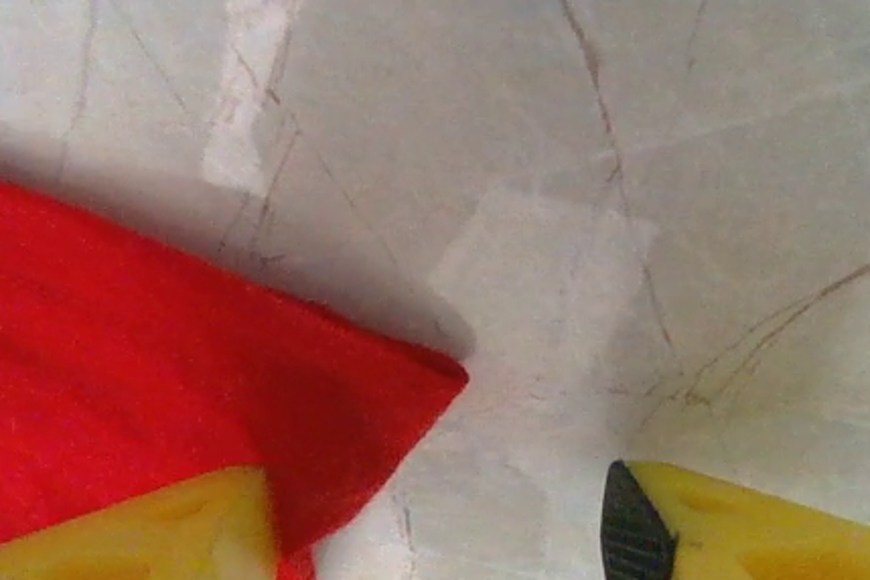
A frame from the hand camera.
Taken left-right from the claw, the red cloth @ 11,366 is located 5.5 cm to the left.
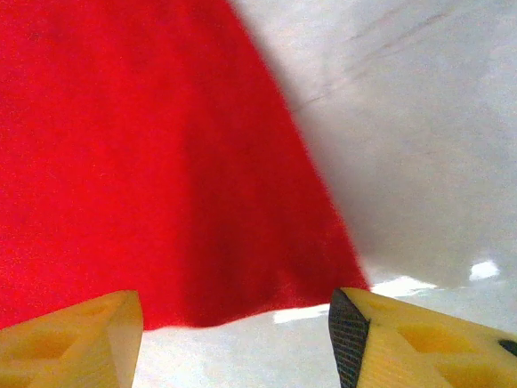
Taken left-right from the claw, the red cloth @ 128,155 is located 3.8 cm to the left.
